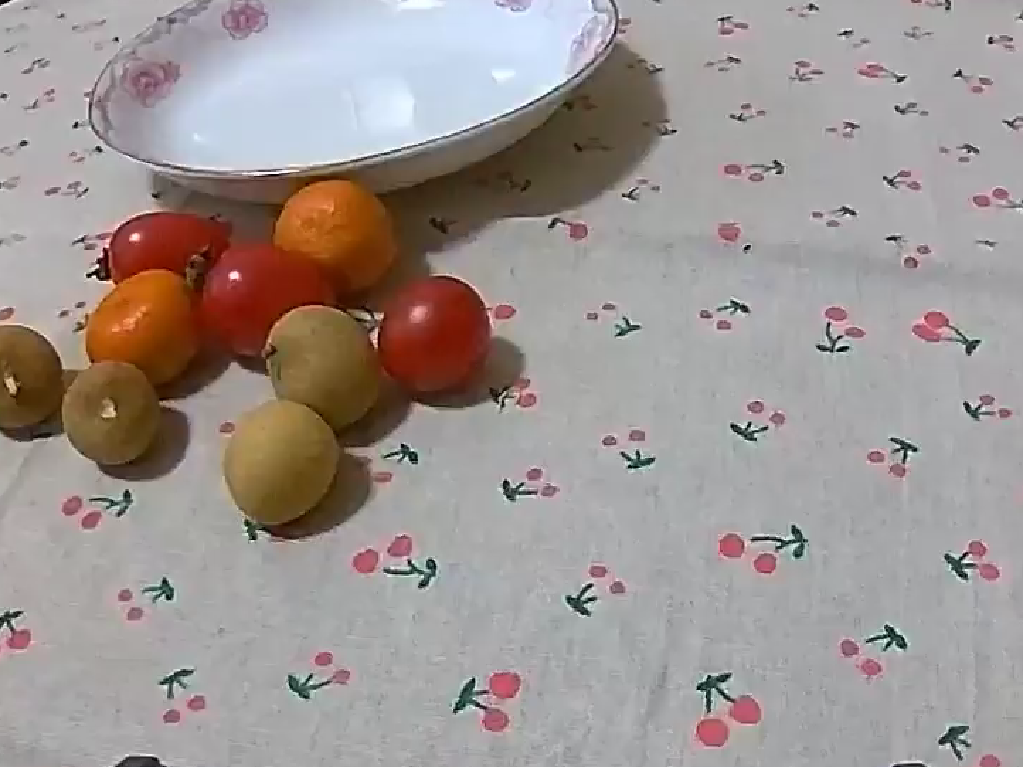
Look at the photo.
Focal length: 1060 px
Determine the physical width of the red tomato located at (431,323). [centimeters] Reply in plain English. The estimated width of the red tomato located at (431,323) is 2.8cm.
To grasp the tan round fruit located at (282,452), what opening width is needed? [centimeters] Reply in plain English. For the tan round fruit located at (282,452), the width is 2.7cm.
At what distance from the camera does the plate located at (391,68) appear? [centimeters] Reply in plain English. The estimated depth of the plate located at (391,68) from the camera is 37.3cm.
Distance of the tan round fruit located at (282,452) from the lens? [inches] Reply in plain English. Along the camera's viewing axis, the tan round fruit located at (282,452) is 9.1in out.
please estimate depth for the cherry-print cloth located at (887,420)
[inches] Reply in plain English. The camera sees the cherry-print cloth located at (887,420) at a depth of 9.8in.
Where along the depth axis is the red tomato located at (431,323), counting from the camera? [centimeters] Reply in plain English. The estimated depth of the red tomato located at (431,323) from the camera is 25.2cm.
